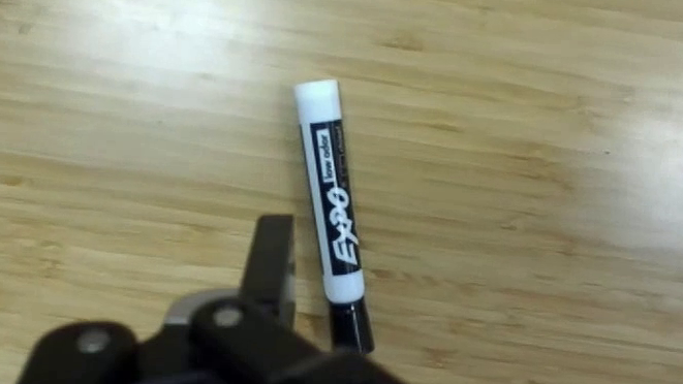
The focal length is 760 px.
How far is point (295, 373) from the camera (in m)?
0.095
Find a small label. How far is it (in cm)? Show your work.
Position in the image: (328, 130)
Edge pixels: (324, 122), (347, 273)
Size in pixels = √((347 - 324)² + (273 - 122)²) = 153 px
True size ≈ 6.1 cm
Depth = focal length · true size / size in pixels = 760 · 6.1 / 153 = 30.3 cm
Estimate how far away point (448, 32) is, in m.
0.319
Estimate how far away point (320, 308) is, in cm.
32.2
